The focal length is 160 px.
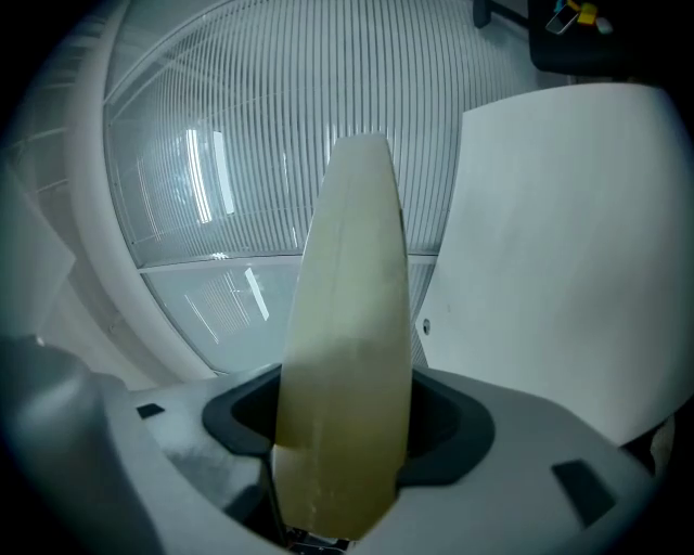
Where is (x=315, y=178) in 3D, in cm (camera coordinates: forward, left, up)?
(42.1, 9.5, 28.6)

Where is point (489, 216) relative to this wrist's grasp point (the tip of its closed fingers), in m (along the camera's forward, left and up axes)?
(0.161, -0.302, 0.183)

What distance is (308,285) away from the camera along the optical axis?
9.6 centimetres

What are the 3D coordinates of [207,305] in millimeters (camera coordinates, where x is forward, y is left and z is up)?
(710, 749, -143)

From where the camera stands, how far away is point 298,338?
0.084 meters

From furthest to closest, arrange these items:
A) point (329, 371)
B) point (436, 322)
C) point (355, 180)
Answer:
point (436, 322) > point (355, 180) > point (329, 371)

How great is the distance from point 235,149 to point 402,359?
62.5 centimetres

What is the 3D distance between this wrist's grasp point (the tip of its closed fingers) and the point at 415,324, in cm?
69.9

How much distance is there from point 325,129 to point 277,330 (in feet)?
2.788

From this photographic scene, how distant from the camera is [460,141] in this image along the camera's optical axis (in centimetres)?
33.9

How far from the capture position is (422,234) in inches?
20.11

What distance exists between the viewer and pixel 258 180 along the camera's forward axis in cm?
41.6

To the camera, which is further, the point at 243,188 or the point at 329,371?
the point at 243,188

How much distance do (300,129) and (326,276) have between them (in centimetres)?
48.3

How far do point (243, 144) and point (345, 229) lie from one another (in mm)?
530

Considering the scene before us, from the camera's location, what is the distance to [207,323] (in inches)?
31.27

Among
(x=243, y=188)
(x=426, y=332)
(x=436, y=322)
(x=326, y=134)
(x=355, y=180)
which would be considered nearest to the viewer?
(x=355, y=180)

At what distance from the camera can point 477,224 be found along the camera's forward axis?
30.9 centimetres

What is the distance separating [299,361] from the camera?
0.078 m

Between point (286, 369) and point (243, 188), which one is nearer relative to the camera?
point (286, 369)

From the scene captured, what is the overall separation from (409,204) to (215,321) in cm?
111.2

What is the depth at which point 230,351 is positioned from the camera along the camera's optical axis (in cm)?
93.9

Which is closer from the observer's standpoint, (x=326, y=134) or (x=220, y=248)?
(x=326, y=134)

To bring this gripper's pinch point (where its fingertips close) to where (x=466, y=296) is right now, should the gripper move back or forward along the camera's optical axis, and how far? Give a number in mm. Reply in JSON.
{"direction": "forward", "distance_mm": 253}

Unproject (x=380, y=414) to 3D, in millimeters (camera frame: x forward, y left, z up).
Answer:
(63, -15, -64)

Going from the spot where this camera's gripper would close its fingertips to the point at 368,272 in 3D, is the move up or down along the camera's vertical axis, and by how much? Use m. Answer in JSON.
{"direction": "up", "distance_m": 0.056}

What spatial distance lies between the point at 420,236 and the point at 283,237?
0.460 metres
